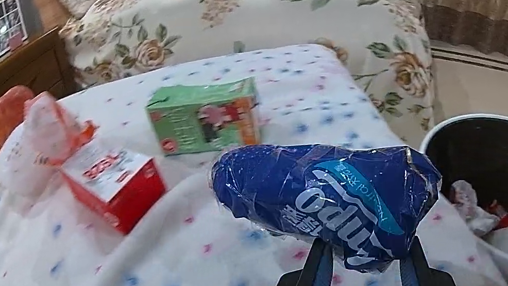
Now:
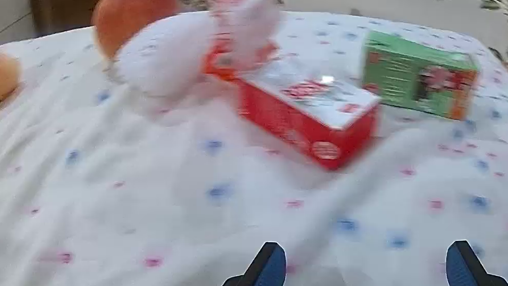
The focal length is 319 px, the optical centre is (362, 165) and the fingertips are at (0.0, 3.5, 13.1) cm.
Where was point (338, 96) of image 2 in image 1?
[121, 165]
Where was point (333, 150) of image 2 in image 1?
[113, 218]
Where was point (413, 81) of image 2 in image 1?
[198, 125]
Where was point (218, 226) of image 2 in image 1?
out of view
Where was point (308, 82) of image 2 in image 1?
[107, 158]
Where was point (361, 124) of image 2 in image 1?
[131, 188]
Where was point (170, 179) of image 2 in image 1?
[32, 263]
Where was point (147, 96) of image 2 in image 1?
[20, 195]
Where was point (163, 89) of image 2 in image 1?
[26, 188]
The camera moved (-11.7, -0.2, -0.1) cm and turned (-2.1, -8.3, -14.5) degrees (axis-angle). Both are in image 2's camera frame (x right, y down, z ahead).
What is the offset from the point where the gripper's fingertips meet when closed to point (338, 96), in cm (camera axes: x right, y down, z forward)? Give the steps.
Match in image 1: (121, 165)
Lens distortion: too large to triangulate
Depth by eye ≈ 19.1 cm
Right of the camera = (x − centre x) × depth / focal length = (338 − 362) × 19.1 / 319 = -1.4 cm
Down from the camera = (y − centre y) × depth / focal length = (96 − 165) × 19.1 / 319 = -4.1 cm
From the fingertips = (right, down, depth) − fingertips = (-1.4, -4.1, 19.1) − (0.0, 3.5, 13.1) = (-1.4, -7.6, 6.0) cm
Between the fingers? no
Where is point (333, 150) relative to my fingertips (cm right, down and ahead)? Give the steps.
Match in image 1: (113, 218)
Lens distortion: too large to triangulate
Depth by eye ≈ 17.4 cm
Right of the camera = (x − centre x) × depth / focal length = (333 − 362) × 17.4 / 319 = -1.6 cm
Down from the camera = (y − centre y) × depth / focal length = (150 − 165) × 17.4 / 319 = -0.8 cm
From the fingertips = (right, down, depth) − fingertips = (-1.6, -0.8, 17.4) − (0.0, 3.5, 13.1) = (-1.6, -4.3, 4.3) cm
Between the fingers? no
